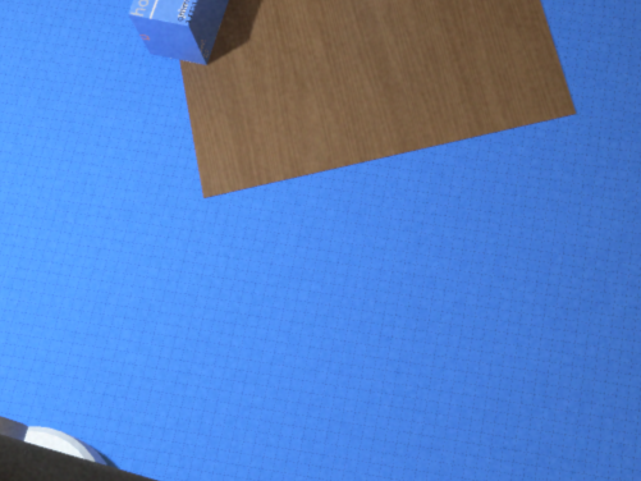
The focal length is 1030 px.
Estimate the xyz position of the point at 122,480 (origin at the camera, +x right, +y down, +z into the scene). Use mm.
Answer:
(-59, 71, 313)

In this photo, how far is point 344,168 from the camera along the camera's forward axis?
0.797m

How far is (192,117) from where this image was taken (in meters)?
0.825

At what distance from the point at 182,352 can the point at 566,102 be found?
35.1 centimetres

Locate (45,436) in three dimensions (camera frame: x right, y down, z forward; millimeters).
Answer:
(-186, 134, 721)

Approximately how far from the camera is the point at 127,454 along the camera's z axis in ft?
2.446

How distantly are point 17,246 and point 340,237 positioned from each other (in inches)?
9.76

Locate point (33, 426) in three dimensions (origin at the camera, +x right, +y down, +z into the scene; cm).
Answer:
(-19.6, 12.8, 72.8)

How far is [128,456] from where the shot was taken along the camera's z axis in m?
0.745

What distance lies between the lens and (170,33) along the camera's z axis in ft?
2.628

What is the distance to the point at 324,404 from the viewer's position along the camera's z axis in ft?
2.427

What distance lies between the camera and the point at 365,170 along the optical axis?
794 millimetres

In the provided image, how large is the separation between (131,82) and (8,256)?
167mm

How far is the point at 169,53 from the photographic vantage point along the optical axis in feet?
2.740

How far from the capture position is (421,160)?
79.1 centimetres
